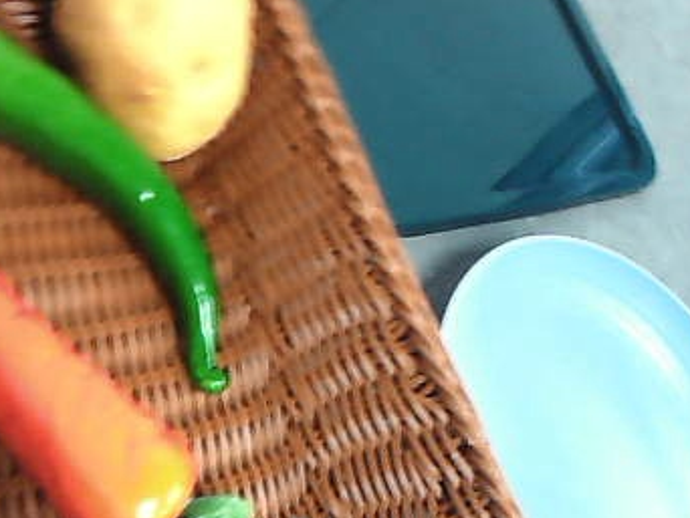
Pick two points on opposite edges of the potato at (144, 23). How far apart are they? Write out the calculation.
Real span ≈ 6.7 cm
Edges: (53, 23), (253, 23)
Span in pixels = 253 - 53 = 200 px
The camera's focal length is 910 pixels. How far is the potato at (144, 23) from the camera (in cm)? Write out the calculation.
Distance = focal length · real span / span in pixels = 910 · 6.7 / 200 = 30.5 cm
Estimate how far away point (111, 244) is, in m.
0.318
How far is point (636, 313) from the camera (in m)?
0.450
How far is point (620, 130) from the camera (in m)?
0.517
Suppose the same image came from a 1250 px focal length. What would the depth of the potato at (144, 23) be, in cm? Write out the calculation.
Distance = focal length · real span / span in pixels = 1250 · 6.7 / 200 = 41.9 cm
